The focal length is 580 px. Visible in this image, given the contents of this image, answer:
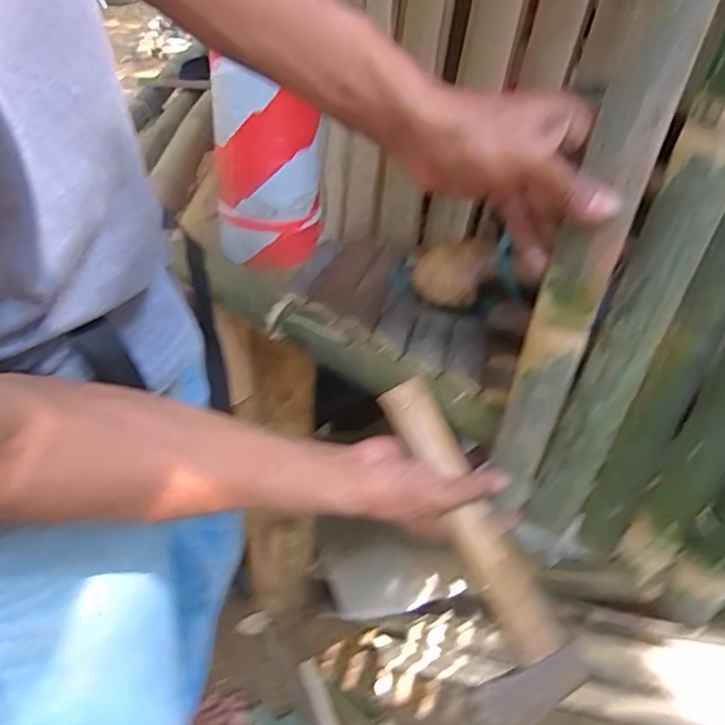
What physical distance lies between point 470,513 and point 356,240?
1.227ft

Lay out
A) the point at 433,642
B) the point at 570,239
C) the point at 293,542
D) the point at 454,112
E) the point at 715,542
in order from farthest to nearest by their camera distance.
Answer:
the point at 433,642
the point at 293,542
the point at 715,542
the point at 570,239
the point at 454,112

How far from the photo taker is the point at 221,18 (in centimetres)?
33.3

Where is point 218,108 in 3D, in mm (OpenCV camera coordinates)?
(-144, -253, 578)

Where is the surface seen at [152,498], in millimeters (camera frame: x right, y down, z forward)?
(-120, 78, 325)

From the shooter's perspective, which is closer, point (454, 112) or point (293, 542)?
point (454, 112)

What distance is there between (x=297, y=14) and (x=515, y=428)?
314 millimetres

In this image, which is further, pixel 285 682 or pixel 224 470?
pixel 285 682

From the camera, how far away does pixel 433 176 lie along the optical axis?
13.54 inches

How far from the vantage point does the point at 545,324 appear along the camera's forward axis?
0.40m

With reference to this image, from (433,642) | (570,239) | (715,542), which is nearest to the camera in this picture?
(570,239)

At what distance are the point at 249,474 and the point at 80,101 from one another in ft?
0.75

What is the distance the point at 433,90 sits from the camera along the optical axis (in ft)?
1.06

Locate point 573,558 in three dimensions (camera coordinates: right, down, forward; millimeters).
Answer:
(372, 346, 1036)

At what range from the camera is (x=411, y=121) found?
0.33m

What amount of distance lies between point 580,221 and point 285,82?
194 millimetres

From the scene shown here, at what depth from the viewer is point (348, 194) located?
67.6cm

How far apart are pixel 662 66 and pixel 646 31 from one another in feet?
0.07

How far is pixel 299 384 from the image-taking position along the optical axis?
0.77 metres

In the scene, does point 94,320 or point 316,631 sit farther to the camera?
point 316,631

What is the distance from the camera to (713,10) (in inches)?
11.17

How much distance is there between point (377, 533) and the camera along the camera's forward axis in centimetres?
103.3

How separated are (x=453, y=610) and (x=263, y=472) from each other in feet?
2.67
